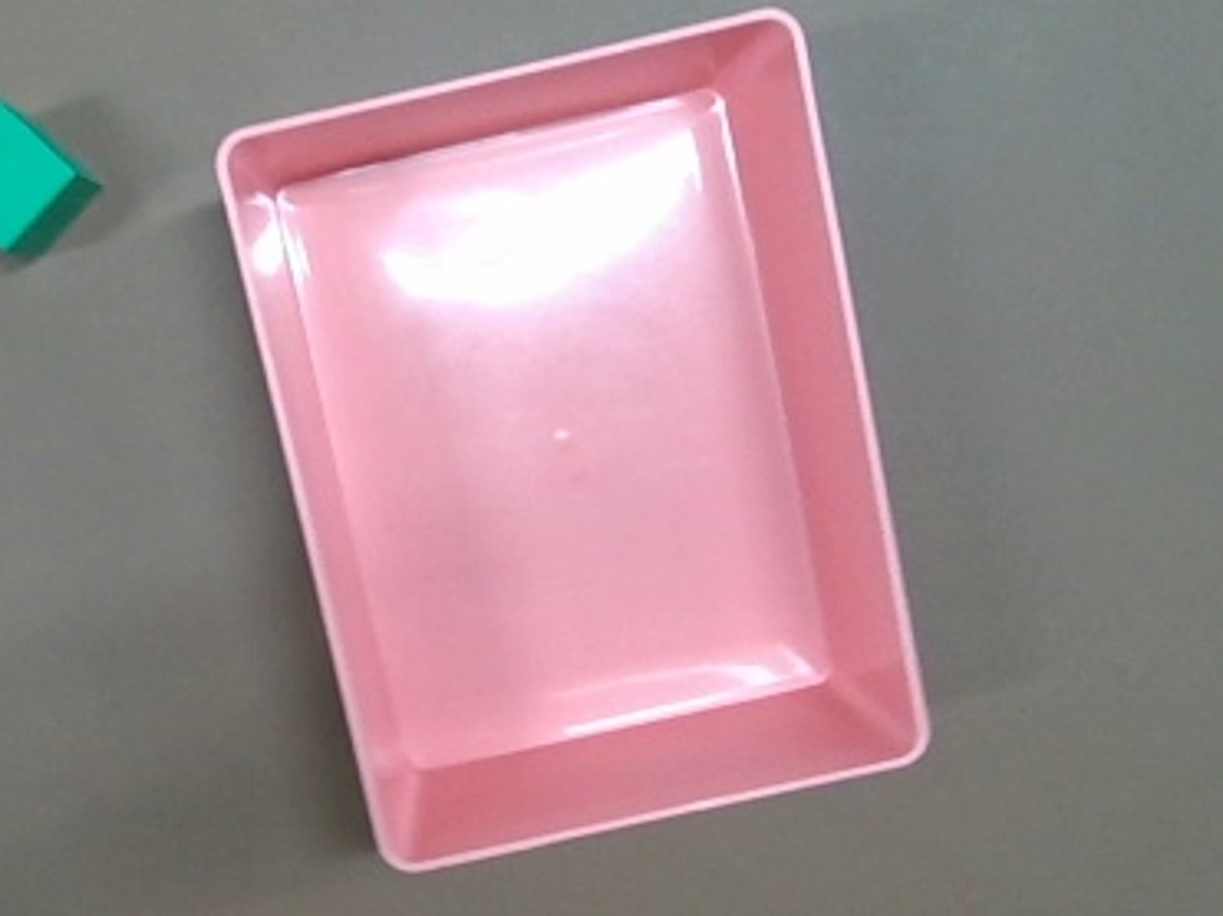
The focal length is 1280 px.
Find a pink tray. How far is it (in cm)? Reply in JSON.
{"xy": [552, 294], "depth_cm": 61.9}
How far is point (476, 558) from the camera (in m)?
0.637
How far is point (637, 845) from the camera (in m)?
0.658
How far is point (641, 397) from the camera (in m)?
0.626
